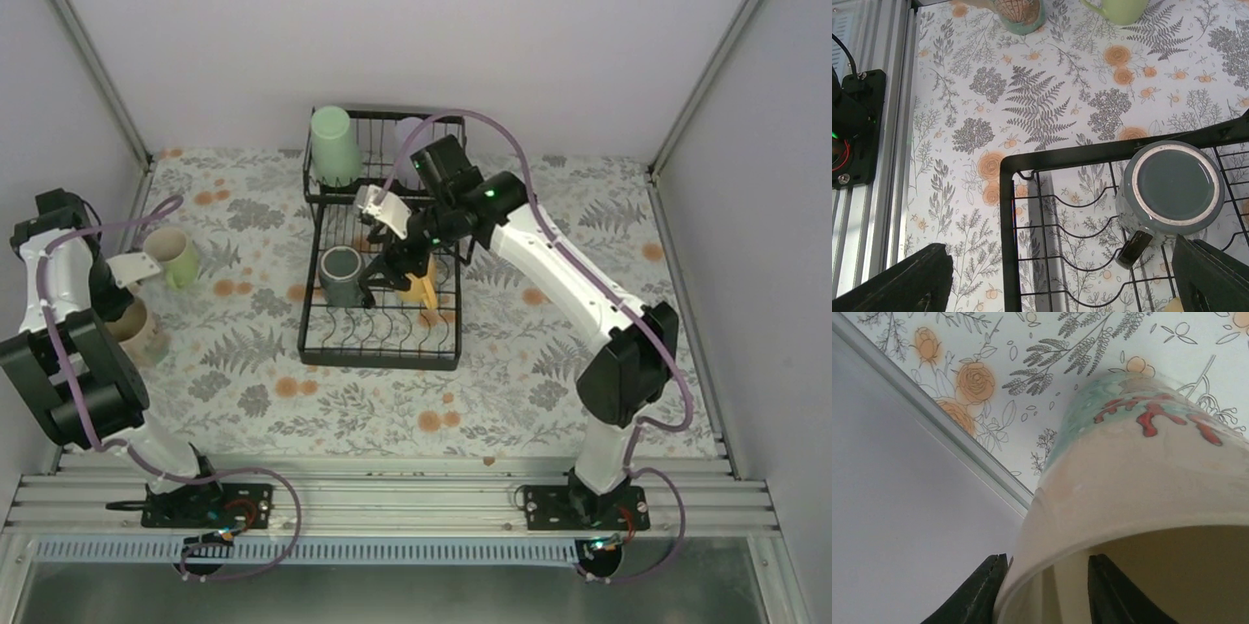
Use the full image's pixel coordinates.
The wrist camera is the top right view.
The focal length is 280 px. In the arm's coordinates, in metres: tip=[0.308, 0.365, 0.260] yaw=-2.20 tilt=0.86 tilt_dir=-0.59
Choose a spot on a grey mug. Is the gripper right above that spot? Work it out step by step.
Grey mug: pixel (1169, 185)
Where the gripper would land: (1080, 275)
Offset right in the picture ≈ 0.079 m
Offset up in the picture ≈ 0.067 m
Picture right, in the arm's axes = (cos(yaw), sin(yaw)) = (cos(-2.20), sin(-2.20)) = (-0.589, -0.808)
Picture up, in the arm's axes = (-sin(yaw), cos(yaw)) = (0.808, -0.589)
Move = offset right * picture right + offset up * picture up = 0.079 * (-0.589, -0.808) + 0.067 * (0.808, -0.589) = (0.008, -0.103) m
New position = tip + move = (0.308, 0.365) + (0.008, -0.103) = (0.316, 0.262) m
Length of the move = sqrt(0.008^2 + (-0.103)^2) = 0.103 m
Lined up (within 0.02 m)? 0.103 >= 0.02, so no
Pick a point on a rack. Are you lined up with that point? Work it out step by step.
Rack: pixel (1006, 227)
Where the gripper would land: (1080, 275)
Offset right in the picture ≈ -0.075 m
Offset up in the picture ≈ 0.045 m
Picture right, in the arm's axes = (cos(yaw), sin(yaw)) = (cos(-2.20), sin(-2.20)) = (-0.589, -0.808)
Picture up, in the arm's axes = (-sin(yaw), cos(yaw)) = (0.808, -0.589)
Move = offset right * picture right + offset up * picture up = -0.075 * (-0.589, -0.808) + 0.045 * (0.808, -0.589) = (0.081, 0.034) m
New position = tip + move = (0.308, 0.365) + (0.081, 0.034) = (0.389, 0.399) m
Length of the move = sqrt(0.081^2 + 0.034^2) = 0.088 m
Lined up (within 0.02 m)? 0.088 >= 0.02, so no
